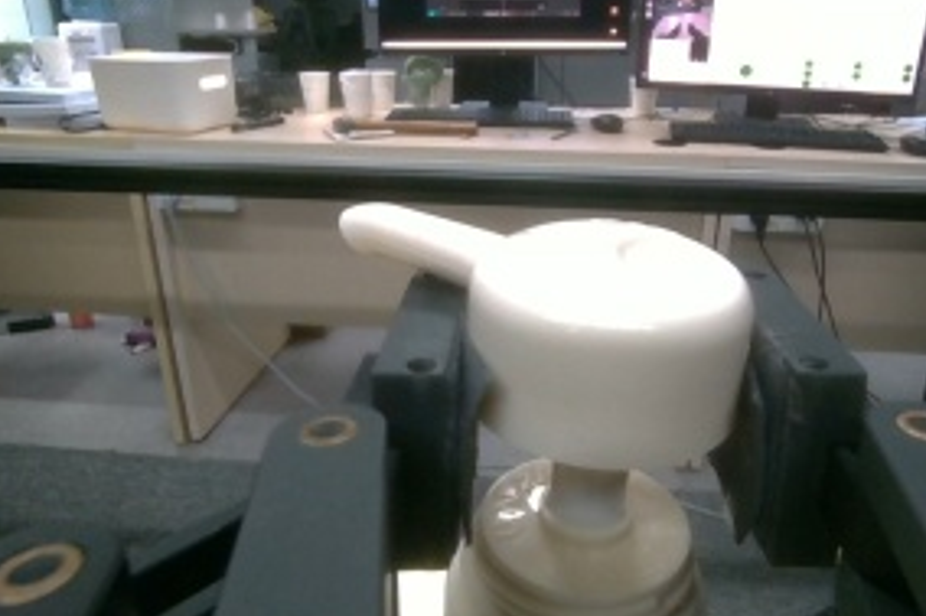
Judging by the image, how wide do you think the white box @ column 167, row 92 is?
Probably around 0.15m.

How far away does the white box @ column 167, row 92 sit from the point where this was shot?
Approximately 1.42m.

